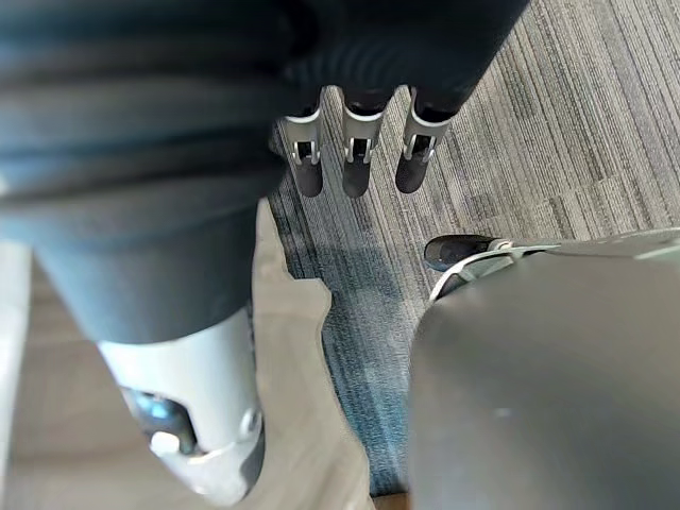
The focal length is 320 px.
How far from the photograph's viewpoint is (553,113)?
0.502 metres

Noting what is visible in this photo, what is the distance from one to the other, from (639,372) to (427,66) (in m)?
0.102

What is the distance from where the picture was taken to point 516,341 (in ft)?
0.427

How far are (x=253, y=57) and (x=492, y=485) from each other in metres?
0.122

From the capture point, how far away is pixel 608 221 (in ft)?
1.619

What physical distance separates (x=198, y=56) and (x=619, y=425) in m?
0.123

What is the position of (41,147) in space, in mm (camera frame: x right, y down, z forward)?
(-39, -16, 43)

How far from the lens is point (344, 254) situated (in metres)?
0.578

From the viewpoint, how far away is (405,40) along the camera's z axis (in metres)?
0.061

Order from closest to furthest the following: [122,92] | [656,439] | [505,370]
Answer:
[122,92]
[656,439]
[505,370]

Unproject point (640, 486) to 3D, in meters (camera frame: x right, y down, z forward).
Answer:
(0.069, 0.049, 0.069)

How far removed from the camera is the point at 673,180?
1.540 ft

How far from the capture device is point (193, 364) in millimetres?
65

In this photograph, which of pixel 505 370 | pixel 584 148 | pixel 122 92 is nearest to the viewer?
pixel 122 92

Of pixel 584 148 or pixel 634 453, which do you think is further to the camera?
pixel 584 148

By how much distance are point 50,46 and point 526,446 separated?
133mm

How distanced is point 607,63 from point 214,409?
69.7 cm

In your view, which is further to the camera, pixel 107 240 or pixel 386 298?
pixel 386 298

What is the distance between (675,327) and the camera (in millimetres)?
98

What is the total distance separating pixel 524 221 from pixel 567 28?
0.305 metres

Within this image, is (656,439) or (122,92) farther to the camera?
(656,439)

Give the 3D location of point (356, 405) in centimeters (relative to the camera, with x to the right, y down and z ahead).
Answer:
(4.6, 25.2, 58.5)

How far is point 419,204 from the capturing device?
55.0 centimetres
